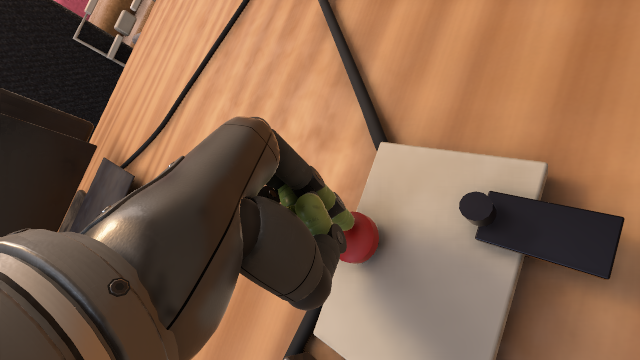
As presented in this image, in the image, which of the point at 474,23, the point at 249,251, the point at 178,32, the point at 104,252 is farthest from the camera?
the point at 178,32

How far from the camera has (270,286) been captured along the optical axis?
0.107m

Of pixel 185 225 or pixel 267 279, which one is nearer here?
pixel 185 225

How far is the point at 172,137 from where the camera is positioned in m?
0.543

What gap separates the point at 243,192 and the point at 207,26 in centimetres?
65.3

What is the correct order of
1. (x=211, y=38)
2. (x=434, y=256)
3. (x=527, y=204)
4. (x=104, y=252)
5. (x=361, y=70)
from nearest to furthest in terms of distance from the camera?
1. (x=104, y=252)
2. (x=527, y=204)
3. (x=434, y=256)
4. (x=361, y=70)
5. (x=211, y=38)

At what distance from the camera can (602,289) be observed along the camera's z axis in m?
0.148

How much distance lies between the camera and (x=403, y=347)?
0.575ft

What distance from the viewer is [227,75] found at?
0.485 metres

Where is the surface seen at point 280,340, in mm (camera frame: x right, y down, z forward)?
(-36, 145, 257)

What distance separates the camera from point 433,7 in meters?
0.269

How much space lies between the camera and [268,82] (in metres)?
0.401

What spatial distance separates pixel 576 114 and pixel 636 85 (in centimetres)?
3.0

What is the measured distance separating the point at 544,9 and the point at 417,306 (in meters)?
0.231

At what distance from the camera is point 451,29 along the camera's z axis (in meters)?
0.250

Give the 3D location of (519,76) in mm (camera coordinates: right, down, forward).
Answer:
(144, -75, 205)

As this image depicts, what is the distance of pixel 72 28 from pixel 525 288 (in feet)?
5.719

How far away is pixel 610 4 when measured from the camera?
18.5cm

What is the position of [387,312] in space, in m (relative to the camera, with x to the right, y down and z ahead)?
(0.045, 0.087, 0.187)

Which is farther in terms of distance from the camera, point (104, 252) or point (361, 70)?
point (361, 70)

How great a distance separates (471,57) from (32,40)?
1.643 m

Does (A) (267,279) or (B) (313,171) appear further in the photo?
(B) (313,171)

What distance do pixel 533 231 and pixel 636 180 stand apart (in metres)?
0.065
